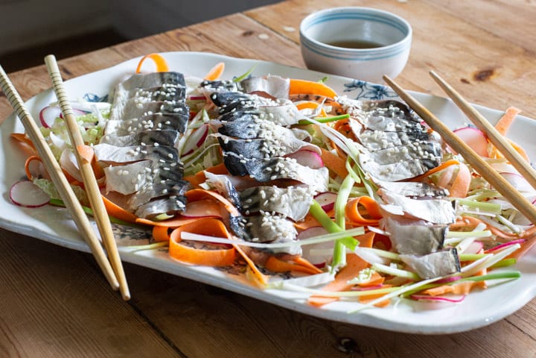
In this image, the depth of the radish slice @ 316,249 is roughly 66.8 cm.
The estimate for the length of the small blue and white bowl @ 353,32 is 10.2 cm.
Along the camera's viewing axis, the wooden chopstick @ 87,175 is 69.6 cm out.
Side to side, the width of the radish slice @ 316,249 is about 2.8 cm.
The bowl rim sits 87.3 cm from the camera.
The true length of the bowl rim, not its pixel size, is 9.9 cm.
The real width of the wooden chopstick @ 87,175 is roughly 0.8 cm.
